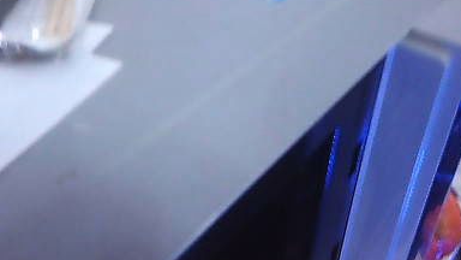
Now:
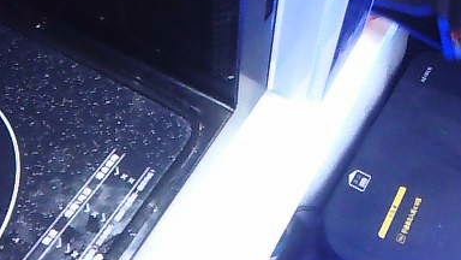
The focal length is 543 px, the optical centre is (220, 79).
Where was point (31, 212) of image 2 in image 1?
out of view
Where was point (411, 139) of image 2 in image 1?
out of view
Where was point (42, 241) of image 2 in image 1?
out of view
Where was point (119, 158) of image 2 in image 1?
out of view
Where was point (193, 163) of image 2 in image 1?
out of view
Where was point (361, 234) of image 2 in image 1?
out of view
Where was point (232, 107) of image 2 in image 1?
out of view
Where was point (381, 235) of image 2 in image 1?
out of view
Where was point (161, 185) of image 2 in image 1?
out of view
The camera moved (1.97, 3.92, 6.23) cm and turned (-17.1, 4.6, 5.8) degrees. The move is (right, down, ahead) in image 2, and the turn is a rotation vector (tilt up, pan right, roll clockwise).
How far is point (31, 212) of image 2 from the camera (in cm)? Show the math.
Same point in image 1: out of view, so can't triangulate
Depth ≈ 26.7 cm
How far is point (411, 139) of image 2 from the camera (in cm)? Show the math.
Same point in image 1: out of view, so can't triangulate
Depth ≈ 65.0 cm
